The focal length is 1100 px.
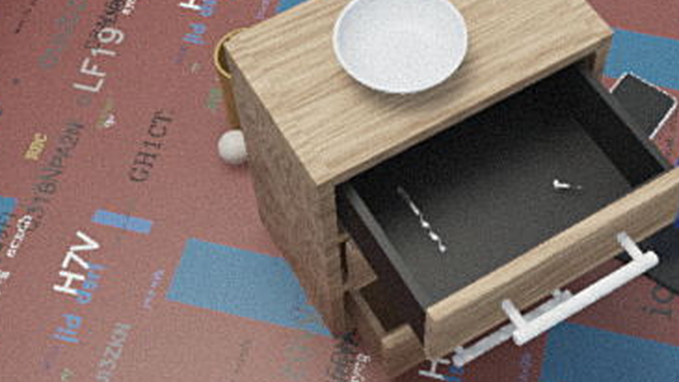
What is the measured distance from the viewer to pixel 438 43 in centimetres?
91.0

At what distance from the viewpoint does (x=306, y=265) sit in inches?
42.00

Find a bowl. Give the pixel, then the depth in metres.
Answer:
(400, 38), 0.917 metres

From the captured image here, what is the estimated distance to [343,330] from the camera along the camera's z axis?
3.649ft

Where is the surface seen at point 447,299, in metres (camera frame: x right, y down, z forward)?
(0.081, 0.080, 0.818)

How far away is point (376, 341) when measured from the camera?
3.446 ft

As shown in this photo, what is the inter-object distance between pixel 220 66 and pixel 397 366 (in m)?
0.379

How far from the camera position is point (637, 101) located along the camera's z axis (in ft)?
4.068

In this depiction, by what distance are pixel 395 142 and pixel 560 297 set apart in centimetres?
29.6

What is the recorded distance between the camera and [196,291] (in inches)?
45.40

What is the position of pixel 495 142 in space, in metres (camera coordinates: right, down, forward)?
(0.140, -0.043, 0.978)

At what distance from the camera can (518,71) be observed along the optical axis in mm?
900

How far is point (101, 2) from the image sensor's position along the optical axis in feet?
4.442
